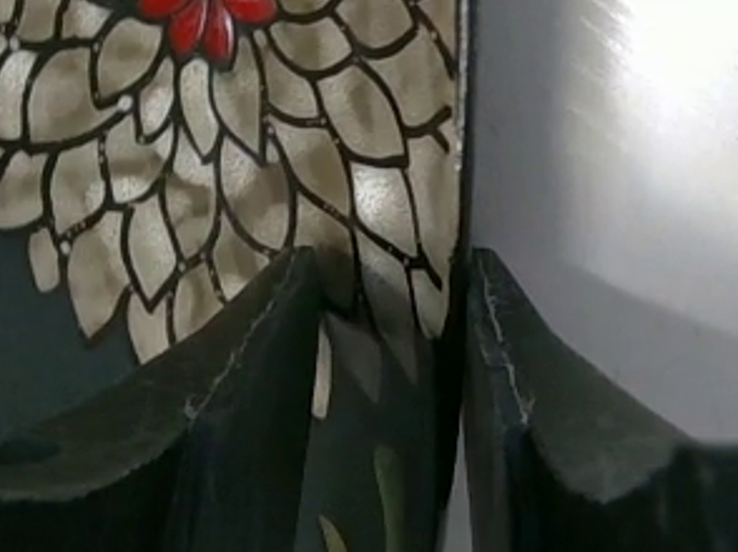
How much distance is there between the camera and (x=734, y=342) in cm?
13.2

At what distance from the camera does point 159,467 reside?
0.072 meters

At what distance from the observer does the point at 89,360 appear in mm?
175

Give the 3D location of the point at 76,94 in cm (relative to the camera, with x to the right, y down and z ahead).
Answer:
(-4.8, -3.0, 16.3)

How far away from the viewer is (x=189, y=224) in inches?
6.33

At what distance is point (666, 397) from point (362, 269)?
47 millimetres

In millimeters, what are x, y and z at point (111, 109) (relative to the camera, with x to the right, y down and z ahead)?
(-42, -27, 162)

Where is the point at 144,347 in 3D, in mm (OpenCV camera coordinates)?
(-37, 12, 170)

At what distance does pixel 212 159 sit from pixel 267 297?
0.139 ft

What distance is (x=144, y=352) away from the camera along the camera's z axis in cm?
17.1

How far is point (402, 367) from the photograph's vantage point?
14.7 cm

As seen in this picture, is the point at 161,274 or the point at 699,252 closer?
the point at 699,252

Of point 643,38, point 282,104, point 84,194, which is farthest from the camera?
point 84,194

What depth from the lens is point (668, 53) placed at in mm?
123

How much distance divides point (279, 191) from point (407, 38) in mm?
32

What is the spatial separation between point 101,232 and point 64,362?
25mm

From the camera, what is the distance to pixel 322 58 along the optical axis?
0.467 feet

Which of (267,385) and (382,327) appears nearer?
(267,385)

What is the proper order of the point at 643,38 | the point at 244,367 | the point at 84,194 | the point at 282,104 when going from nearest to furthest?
the point at 244,367 < the point at 643,38 < the point at 282,104 < the point at 84,194

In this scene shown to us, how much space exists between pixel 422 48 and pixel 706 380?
0.197 feet

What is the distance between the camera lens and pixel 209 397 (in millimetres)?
91

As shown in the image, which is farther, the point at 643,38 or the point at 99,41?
the point at 99,41

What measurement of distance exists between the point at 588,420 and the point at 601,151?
0.058 m
